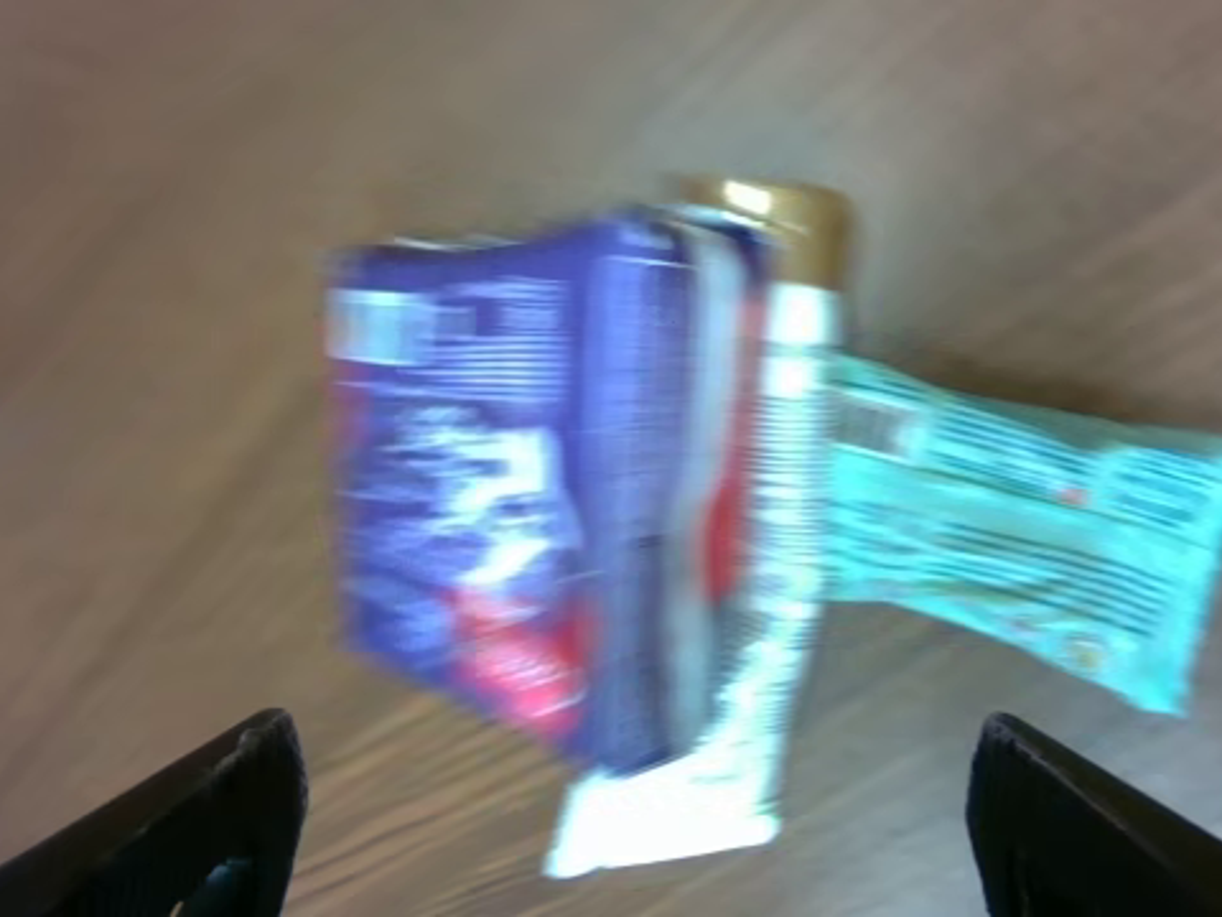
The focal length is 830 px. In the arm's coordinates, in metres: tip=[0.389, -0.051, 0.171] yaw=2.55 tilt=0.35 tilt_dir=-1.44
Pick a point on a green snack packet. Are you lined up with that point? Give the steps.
Green snack packet: pixel (1037, 523)
Going straight down, the gripper lands at: (766, 477)
Gap right in the image ≈ 0.075 m
Gap up in the image ≈ -0.005 m
Image right, in the arm's axes = (cos(yaw), sin(yaw)) = (cos(2.55), sin(2.55)) = (-0.830, 0.558)
Image up, in the arm's axes = (-sin(yaw), cos(yaw)) = (-0.558, -0.830)
Move = gap right · image right + gap up · image up = 0.075 · (-0.830, 0.558) + (-0.005) · (-0.558, -0.830) = (-0.059, 0.046) m
Target = tip + move = (0.389, -0.051) + (-0.059, 0.046) = (0.330, -0.005) m
Length of the move = √((-0.059)² + 0.046²) = 0.075 m
Lined up (within 0.02 m)? 0.075 ≥ 0.02, so no
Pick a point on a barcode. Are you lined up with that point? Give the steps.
Barcode: pixel (380, 319)
Going straight down, the gripper lands at: (766, 477)
Gap right in the image ≈ -0.096 m
Gap up in the image ≈ 0.049 m
Image right, in the arm's axes = (cos(yaw), sin(yaw)) = (cos(2.55), sin(2.55)) = (-0.830, 0.558)
Image up, in the arm's axes = (-sin(yaw), cos(yaw)) = (-0.558, -0.830)
Move = gap right · image right + gap up · image up = -0.096 · (-0.830, 0.558) + 0.049 · (-0.558, -0.830) = (0.052, -0.094) m
Target = tip + move = (0.389, -0.051) + (0.052, -0.094) = (0.441, -0.145) m
Length of the move = √(0.052² + (-0.094)²) = 0.107 m
Lined up (within 0.02 m)? 0.107 ≥ 0.02, so no
